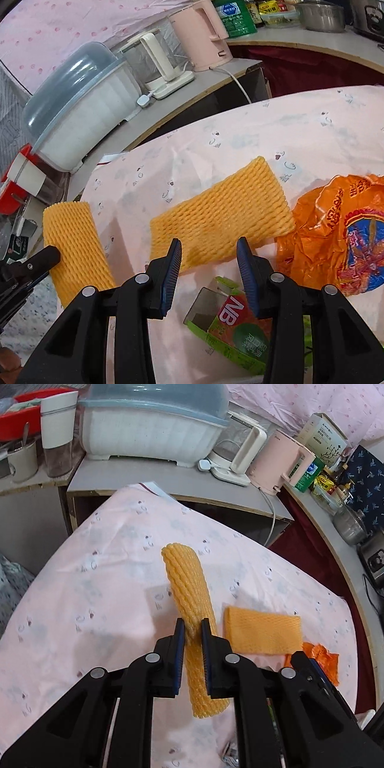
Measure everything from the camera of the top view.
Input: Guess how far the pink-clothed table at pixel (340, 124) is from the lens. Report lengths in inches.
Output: Roughly 5.9 inches.
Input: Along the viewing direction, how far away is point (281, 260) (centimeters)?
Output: It's 11.6 centimeters away.
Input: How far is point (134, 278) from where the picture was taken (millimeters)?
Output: 76 millimeters from the camera.
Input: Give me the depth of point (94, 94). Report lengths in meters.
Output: Around 0.391 meters.
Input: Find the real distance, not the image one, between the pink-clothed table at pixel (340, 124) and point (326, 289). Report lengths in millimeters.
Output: Best guess: 193 millimeters.
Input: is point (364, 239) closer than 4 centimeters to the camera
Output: No.
